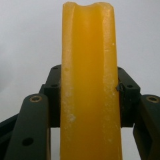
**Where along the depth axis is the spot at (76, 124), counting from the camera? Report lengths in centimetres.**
7.7 centimetres, roughly.

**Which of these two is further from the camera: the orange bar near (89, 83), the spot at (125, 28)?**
The spot at (125, 28), I'd say.

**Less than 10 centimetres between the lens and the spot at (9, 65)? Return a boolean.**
false

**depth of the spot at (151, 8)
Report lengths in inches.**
Roughly 11.9 inches from the viewpoint.

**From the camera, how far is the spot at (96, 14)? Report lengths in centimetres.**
I'd say 9.3 centimetres.

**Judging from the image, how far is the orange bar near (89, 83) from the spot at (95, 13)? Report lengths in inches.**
That's roughly 1.8 inches.

